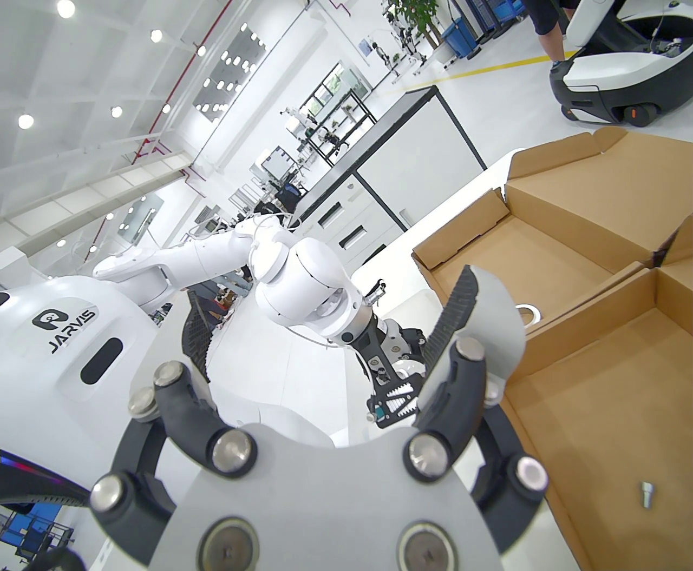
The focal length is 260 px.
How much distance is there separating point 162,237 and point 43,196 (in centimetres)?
201.5

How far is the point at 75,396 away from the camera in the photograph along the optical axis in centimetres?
28.4

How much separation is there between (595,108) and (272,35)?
6.079m

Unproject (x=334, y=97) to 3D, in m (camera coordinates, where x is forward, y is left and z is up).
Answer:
(5.411, -0.062, 3.771)

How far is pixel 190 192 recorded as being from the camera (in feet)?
18.987

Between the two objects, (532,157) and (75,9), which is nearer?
(532,157)

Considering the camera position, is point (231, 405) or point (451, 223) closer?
point (231, 405)

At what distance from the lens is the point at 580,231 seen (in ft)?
1.145

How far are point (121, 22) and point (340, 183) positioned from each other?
5.064 meters

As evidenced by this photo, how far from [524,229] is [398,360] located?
36.4 cm

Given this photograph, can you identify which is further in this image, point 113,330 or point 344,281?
point 113,330

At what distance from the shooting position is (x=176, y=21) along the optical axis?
4034 millimetres

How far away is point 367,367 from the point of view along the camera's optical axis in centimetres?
30.3

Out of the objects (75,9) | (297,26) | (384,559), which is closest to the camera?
(384,559)

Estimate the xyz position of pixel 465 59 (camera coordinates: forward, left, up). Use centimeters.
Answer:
(372.6, -205.9, 329.7)

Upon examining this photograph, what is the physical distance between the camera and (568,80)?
4.130ft

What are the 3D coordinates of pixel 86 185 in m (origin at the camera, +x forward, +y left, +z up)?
(4.545, 4.390, 1.612)

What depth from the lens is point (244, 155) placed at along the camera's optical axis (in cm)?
596.2

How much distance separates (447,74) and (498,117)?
253.8 cm

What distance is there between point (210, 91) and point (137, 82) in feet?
4.706

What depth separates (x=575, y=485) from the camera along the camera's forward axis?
22.7 centimetres

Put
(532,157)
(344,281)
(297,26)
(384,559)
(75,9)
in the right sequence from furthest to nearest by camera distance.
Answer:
(297,26)
(75,9)
(532,157)
(344,281)
(384,559)

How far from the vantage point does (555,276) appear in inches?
14.86
